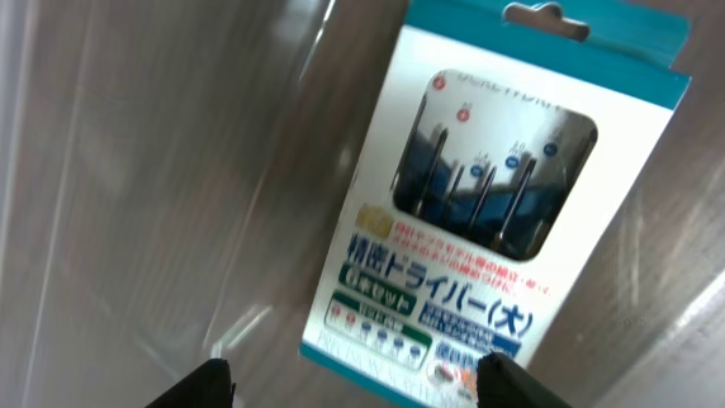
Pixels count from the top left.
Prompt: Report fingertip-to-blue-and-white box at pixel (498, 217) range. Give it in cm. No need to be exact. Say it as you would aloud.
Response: Six centimetres.

